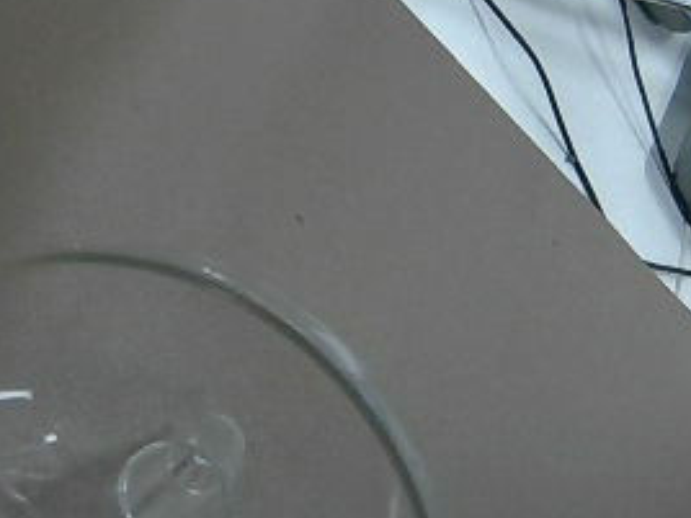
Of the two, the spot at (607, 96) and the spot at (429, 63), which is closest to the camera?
The spot at (429, 63).
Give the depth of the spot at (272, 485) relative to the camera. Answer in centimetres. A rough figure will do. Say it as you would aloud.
Thirty centimetres.
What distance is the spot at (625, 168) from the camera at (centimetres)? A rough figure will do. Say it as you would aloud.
Seventy-three centimetres.
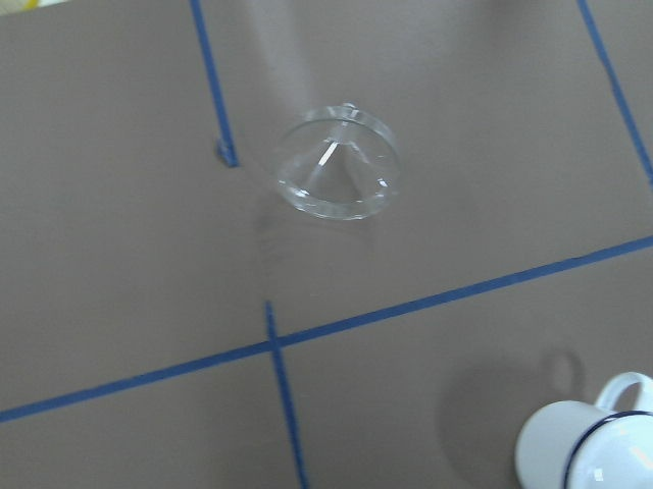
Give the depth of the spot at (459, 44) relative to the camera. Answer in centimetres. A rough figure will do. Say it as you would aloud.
Forty-nine centimetres.
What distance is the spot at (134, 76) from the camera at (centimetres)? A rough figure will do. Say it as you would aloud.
Forty-eight centimetres.
